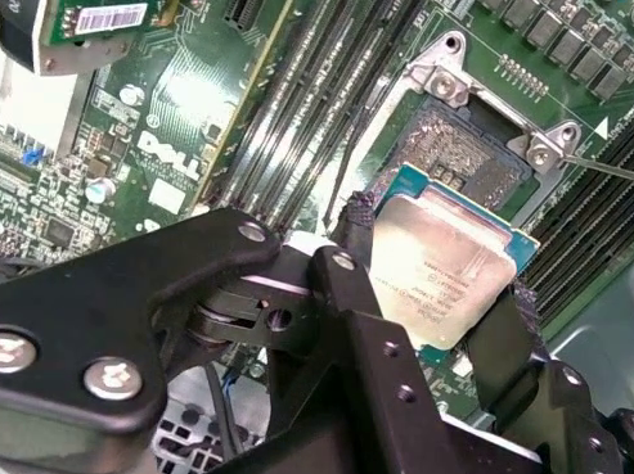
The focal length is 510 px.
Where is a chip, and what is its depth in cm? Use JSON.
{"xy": [432, 293], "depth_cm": 14.9}
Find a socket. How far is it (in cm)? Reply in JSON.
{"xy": [461, 140], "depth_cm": 19.7}
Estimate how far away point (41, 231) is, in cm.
23.1
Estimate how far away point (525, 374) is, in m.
0.13
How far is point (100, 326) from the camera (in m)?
0.07
